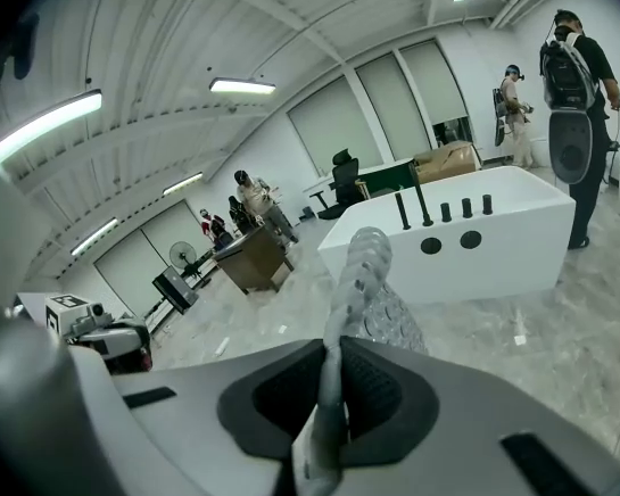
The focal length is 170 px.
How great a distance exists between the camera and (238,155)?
447.2cm

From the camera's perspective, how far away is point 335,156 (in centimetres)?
232.6

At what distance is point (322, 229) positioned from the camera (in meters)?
3.334

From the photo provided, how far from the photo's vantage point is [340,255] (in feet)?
3.479

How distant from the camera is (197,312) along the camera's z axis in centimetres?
309.5

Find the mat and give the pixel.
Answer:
(362, 272)

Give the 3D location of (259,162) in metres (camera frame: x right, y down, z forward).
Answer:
(-1.358, -2.274, 4.311)

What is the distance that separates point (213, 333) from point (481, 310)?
2.788 m

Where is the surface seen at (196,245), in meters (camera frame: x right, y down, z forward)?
(-3.794, -0.119, 5.303)

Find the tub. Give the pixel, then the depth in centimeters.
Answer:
[474,251], 62.0 centimeters

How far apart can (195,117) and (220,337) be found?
316.2cm

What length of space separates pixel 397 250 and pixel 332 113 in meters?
3.554

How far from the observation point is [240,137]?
397.4 centimetres

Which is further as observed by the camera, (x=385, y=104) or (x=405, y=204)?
(x=385, y=104)

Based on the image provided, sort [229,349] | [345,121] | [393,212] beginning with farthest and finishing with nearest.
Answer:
[345,121] > [229,349] > [393,212]

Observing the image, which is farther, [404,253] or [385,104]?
[385,104]

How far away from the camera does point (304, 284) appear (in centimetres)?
195.7

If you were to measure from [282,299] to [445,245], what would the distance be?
1.680 m

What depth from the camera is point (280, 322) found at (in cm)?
158.3
